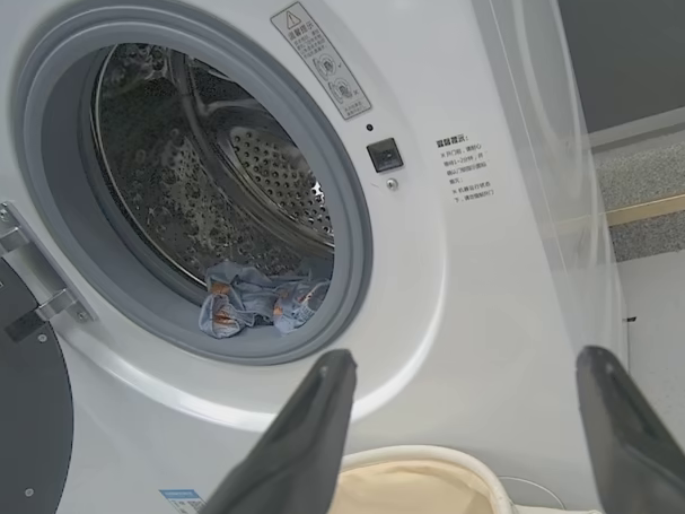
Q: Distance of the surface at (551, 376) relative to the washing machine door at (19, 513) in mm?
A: 543 millimetres
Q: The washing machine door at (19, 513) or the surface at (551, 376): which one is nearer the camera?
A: The surface at (551, 376)
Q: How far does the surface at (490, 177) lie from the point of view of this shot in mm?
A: 397 millimetres
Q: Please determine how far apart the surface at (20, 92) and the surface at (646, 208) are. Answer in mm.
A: 968 millimetres
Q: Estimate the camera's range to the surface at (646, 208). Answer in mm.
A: 1002 millimetres
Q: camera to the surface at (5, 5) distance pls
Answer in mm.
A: 508 millimetres
